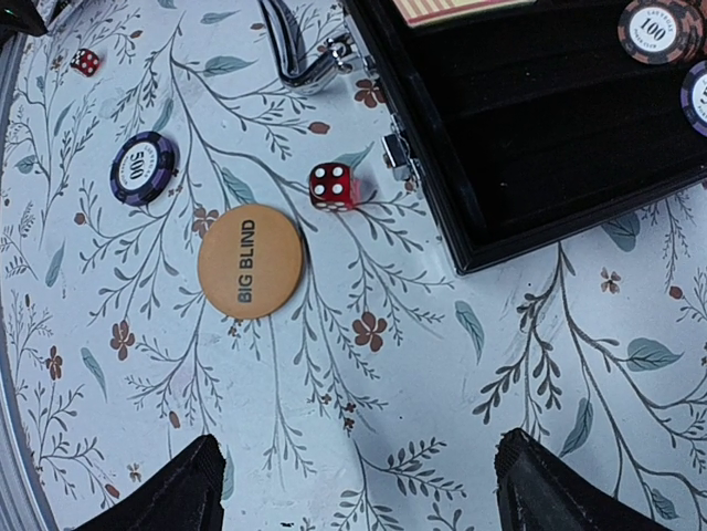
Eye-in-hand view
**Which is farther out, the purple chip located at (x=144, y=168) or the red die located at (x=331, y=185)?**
the purple chip

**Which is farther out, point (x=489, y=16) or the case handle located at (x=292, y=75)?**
the case handle located at (x=292, y=75)

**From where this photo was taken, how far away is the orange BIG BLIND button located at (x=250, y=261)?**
15.2 cm

